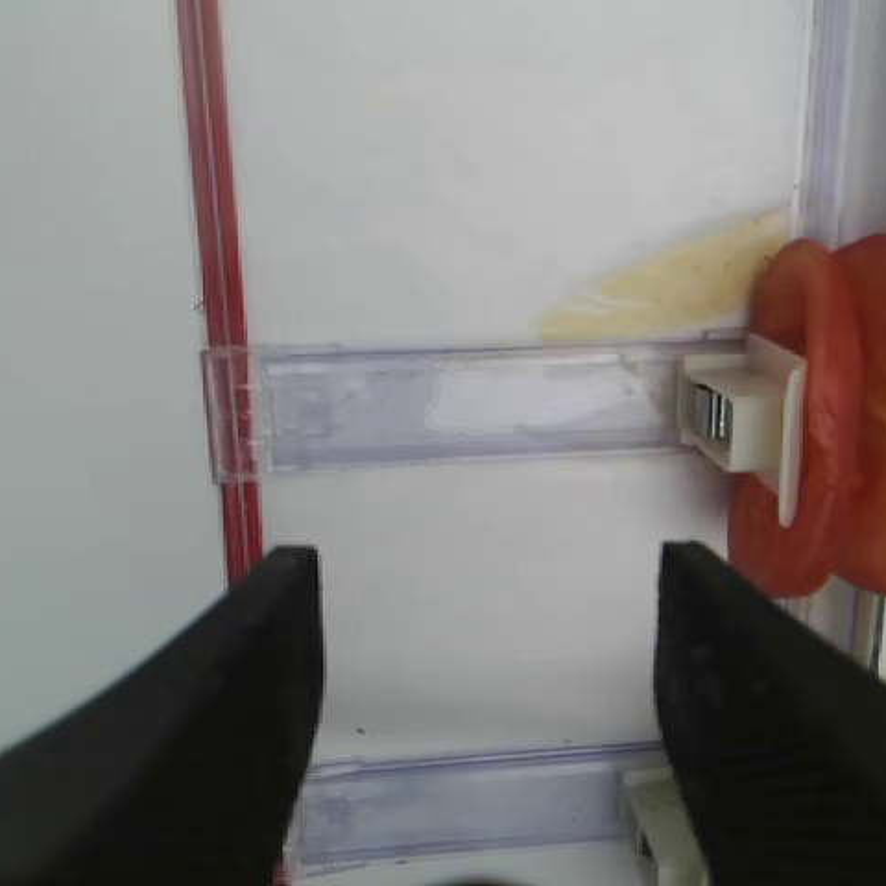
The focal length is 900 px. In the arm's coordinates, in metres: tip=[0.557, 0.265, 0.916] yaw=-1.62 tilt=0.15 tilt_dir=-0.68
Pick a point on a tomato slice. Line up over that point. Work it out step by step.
Tomato slice: pixel (802, 309)
Going straight down, the gripper lands at: (440, 374)
Offset right in the image ≈ 0.089 m
Offset up in the image ≈ 0.022 m
Image right, in the arm's axes = (cos(yaw), sin(yaw)) = (cos(-1.62), sin(-1.62)) = (-0.049, -0.999)
Image up, in the arm's axes = (-sin(yaw), cos(yaw)) = (0.999, -0.049)
Move = offset right × image right + offset up × image up = 0.089 × (-0.049, -0.999) + 0.022 × (0.999, -0.049) = (0.018, -0.090) m
Goal = tip + move = (0.557, 0.265) + (0.018, -0.090) = (0.575, 0.175) m
Length of the move = √(0.018² + (-0.090)²) = 0.092 m
Lined up already (within 0.02 m)? 0.092 ≥ 0.02, so no
